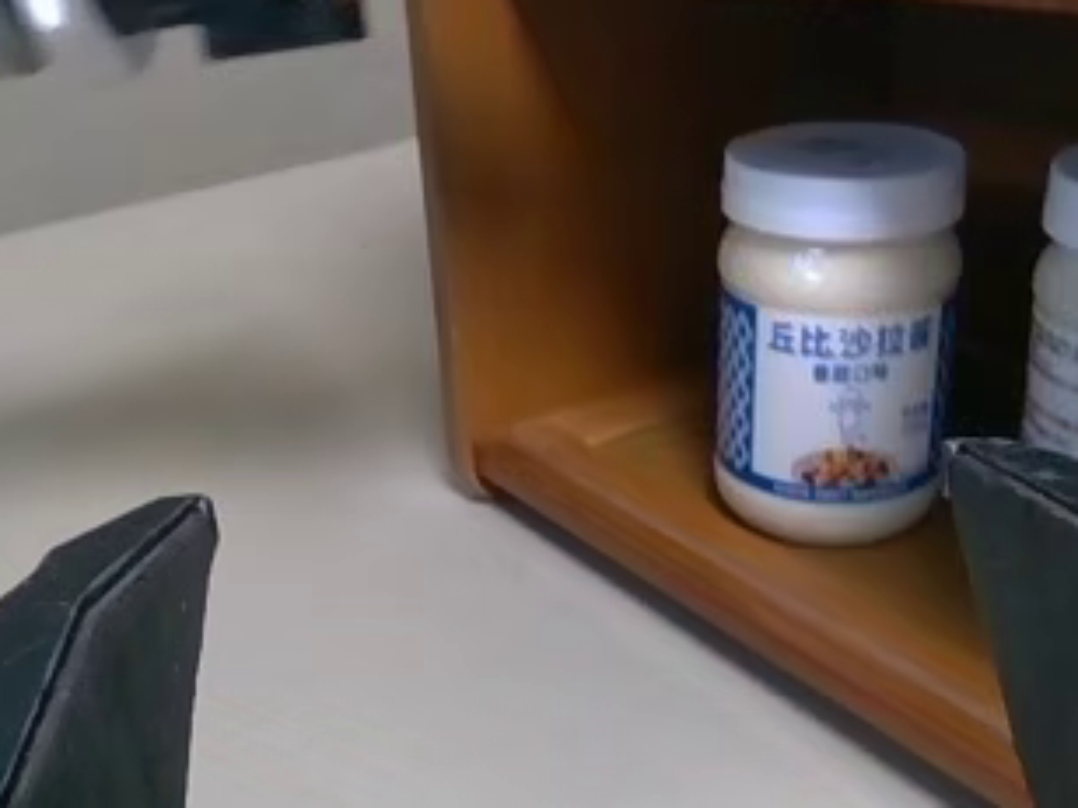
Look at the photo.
Jaw opening for the white bottle at 838,257 (metres)? Round it. Answer: Around 0.05 m across.
depth from camera for the white bottle at 838,257
(Unit: metres) Round it. Answer: Around 0.30 m.
What's the biggest dimension of the white bottle at 838,257 (metres)? Round it. Answer: It measures roughly 0.10 m.
